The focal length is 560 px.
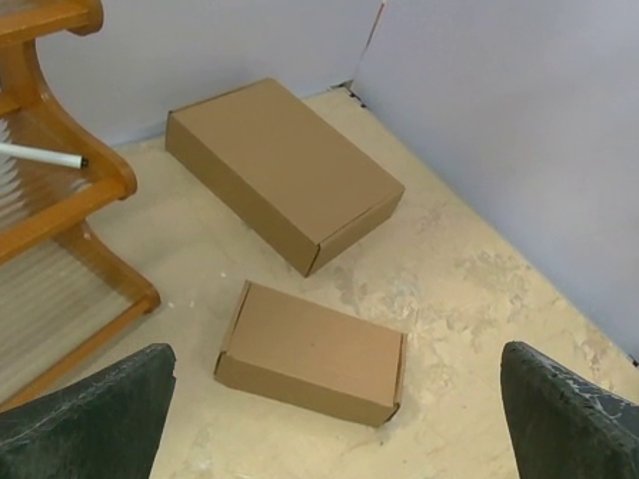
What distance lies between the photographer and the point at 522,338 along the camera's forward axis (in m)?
0.720

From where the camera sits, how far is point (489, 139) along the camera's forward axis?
0.857 meters

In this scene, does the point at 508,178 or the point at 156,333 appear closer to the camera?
the point at 156,333

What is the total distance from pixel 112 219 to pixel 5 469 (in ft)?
1.997

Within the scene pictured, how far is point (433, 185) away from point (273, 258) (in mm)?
322

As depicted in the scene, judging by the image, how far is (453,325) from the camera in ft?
2.297

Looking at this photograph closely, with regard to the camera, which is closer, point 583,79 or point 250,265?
point 250,265

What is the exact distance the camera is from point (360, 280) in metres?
0.703

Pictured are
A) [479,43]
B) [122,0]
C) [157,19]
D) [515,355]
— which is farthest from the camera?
[479,43]

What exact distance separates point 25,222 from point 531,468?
412mm

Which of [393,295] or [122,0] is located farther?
[393,295]

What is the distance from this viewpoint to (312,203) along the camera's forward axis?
67.8 cm

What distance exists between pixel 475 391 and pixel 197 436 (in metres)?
0.323

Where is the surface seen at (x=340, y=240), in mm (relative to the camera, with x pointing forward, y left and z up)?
(686, -27, -2)

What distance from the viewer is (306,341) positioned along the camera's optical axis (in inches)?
22.14

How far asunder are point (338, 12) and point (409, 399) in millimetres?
590

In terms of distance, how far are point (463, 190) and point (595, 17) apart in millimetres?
330

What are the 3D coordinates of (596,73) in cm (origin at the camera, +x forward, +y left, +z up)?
(70.7, -36.4, 21.8)

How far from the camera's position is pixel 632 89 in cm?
68.0

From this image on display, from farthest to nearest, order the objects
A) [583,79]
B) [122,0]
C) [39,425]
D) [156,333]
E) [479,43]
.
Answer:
[479,43] → [583,79] → [122,0] → [156,333] → [39,425]

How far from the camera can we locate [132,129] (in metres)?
0.747

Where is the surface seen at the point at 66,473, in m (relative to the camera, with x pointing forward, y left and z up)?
(0.095, 0.043, -0.040)

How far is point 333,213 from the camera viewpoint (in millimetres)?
677
